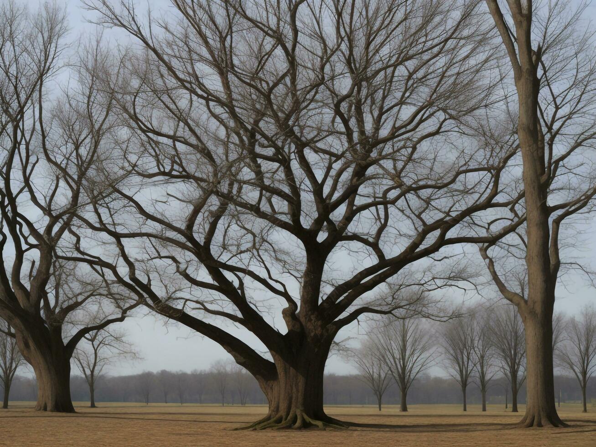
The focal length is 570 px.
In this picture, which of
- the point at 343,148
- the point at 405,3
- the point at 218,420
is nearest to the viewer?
the point at 405,3

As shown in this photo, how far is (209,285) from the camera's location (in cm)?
1422

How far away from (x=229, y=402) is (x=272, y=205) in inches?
2578

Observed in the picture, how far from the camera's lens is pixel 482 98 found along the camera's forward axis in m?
13.8

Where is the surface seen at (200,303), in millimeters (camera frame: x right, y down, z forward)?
(-2494, 2034, 14594)

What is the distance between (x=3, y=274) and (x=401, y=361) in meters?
24.9

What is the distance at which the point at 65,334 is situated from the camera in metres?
38.7

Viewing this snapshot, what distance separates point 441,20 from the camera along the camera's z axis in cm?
1262

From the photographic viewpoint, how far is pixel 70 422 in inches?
625

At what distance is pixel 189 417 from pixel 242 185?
11.2 meters

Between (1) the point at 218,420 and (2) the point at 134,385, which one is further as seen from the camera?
(2) the point at 134,385

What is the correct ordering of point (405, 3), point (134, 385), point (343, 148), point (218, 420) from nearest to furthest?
point (405, 3) < point (343, 148) < point (218, 420) < point (134, 385)

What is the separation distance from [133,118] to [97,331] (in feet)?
56.1

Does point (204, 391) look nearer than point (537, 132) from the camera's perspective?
No

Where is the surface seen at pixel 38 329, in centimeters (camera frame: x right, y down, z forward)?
(-925, 379, 2039)

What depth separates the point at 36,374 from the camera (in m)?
21.0

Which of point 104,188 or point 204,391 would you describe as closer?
point 104,188

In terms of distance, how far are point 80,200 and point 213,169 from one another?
8.91 m

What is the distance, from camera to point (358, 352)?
136 ft

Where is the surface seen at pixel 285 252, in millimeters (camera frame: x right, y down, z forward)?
(-343, 790, 15328)

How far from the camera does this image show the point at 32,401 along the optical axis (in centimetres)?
5984

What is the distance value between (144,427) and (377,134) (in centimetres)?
921

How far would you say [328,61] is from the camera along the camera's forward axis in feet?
41.3
